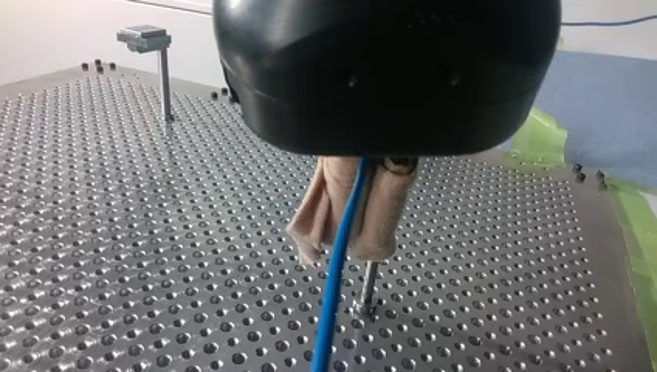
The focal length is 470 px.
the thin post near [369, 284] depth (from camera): 331 mm.
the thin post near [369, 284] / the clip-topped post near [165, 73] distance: 416 mm.
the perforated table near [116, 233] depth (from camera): 392 mm.
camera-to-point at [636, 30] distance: 991 mm.
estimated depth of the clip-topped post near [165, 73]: 594 mm.
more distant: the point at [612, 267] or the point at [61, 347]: The point at [612, 267].
